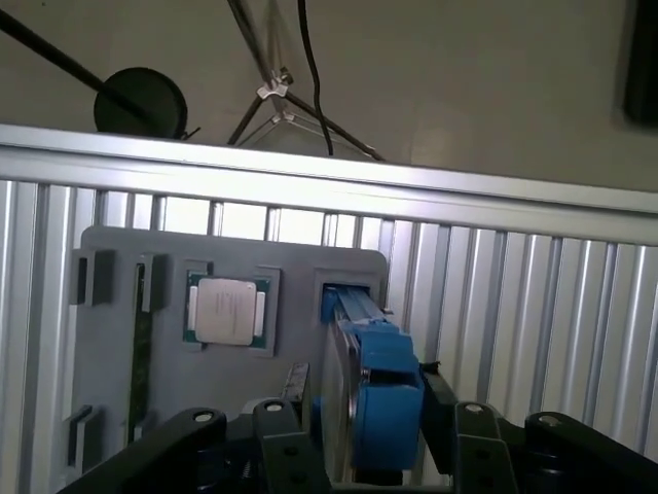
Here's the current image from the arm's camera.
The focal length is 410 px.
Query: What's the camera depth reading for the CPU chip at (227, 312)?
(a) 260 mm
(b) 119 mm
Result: a
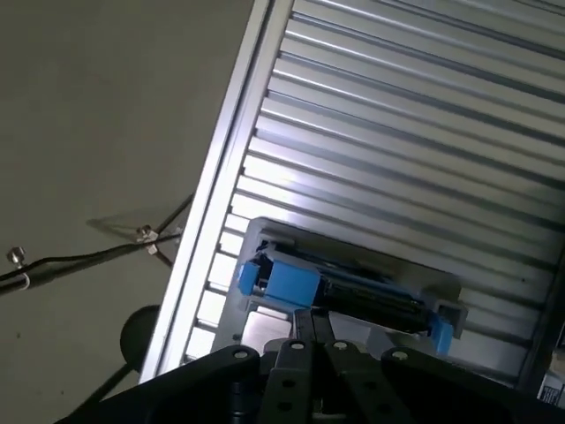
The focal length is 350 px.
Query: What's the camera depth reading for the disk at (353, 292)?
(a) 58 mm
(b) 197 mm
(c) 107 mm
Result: b
